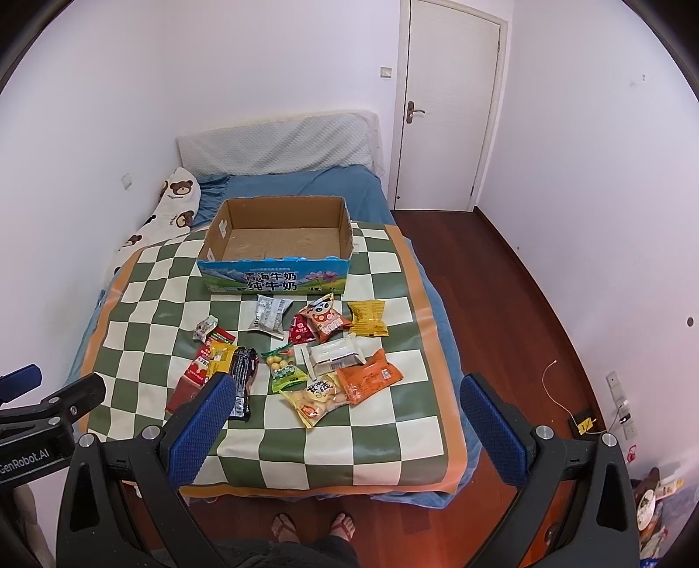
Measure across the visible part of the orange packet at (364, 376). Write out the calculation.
Physical size: about 10.9 cm
Endpoints: (342, 388), (392, 363)
Size in pixels = sqrt((392 - 342)^2 + (388 - 363)^2) = 56 px
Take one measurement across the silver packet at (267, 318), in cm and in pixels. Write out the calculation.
Physical size: about 8.1 cm
Endpoints: (264, 332), (274, 297)
Size in pixels = sqrt((274 - 264)^2 + (332 - 297)^2) = 36 px
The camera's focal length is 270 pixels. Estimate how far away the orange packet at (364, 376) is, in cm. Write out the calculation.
Distance from the camera = focal length * physical size / size in pixels = 270 * 10.9 / 56 = 52.6 cm
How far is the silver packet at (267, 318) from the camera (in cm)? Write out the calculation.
Distance from the camera = focal length * physical size / size in pixels = 270 * 8.1 / 36 = 60.8 cm
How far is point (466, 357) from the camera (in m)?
1.364
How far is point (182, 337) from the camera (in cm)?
54.9
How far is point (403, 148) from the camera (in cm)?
190.0
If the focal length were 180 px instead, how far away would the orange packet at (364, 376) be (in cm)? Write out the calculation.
Distance from the camera = focal length * physical size / size in pixels = 180 * 10.9 / 56 = 35.0 cm
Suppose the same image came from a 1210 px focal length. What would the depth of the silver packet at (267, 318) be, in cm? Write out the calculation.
Distance from the camera = focal length * physical size / size in pixels = 1210 * 8.1 / 36 = 272.2 cm
